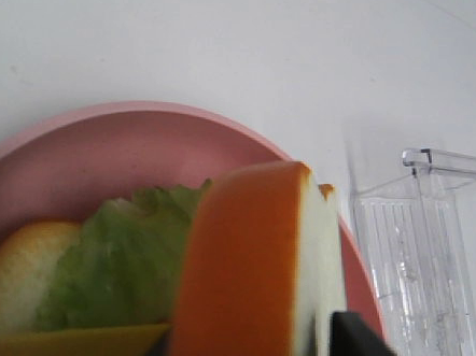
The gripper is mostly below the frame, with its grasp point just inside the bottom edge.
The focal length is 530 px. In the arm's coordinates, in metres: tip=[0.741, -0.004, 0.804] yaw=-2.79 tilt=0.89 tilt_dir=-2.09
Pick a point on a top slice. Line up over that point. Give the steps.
Top slice: at (235, 333)
Where the gripper would land: (91, 332)
Offset right in the image ~ -0.032 m (measured parallel to the ground, though from here the point appears right of the landing spot)
Offset up in the image ~ 0.006 m
Image right, in the arm's axes = (cos(yaw), sin(yaw)) = (cos(-2.79), sin(-2.79)) = (-0.939, -0.344)
Image up, in the arm's axes = (-sin(yaw), cos(yaw)) = (0.344, -0.939)
Move = offset right * image right + offset up * image up = -0.032 * (-0.939, -0.344) + 0.006 * (0.344, -0.939) = (0.032, 0.005) m
Target = tip + move = (0.741, -0.004) + (0.032, 0.005) = (0.773, 0.001) m
Length of the move = sqrt(0.032**2 + 0.005**2) = 0.032 m
Lined up before moving (within 0.02 m)? 0.032 >= 0.02, so no
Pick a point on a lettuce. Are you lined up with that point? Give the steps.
Lettuce: at (127, 257)
Where the gripper would land: (91, 332)
Offset right in the image ~ -0.009 m (measured parallel to the ground, though from here the point appears right of the landing spot)
Offset up in the image ~ 0.022 m
Image right, in the arm's axes = (cos(yaw), sin(yaw)) = (cos(-2.79), sin(-2.79)) = (-0.939, -0.344)
Image up, in the arm's axes = (-sin(yaw), cos(yaw)) = (0.344, -0.939)
Move = offset right * image right + offset up * image up = -0.009 * (-0.939, -0.344) + 0.022 * (0.344, -0.939) = (0.016, -0.018) m
Target = tip + move = (0.741, -0.004) + (0.016, -0.018) = (0.757, -0.022) m
Length of the move = sqrt(0.016**2 + (-0.018)**2) = 0.024 m
Lined up (within 0.02 m)? 0.024 >= 0.02, so no
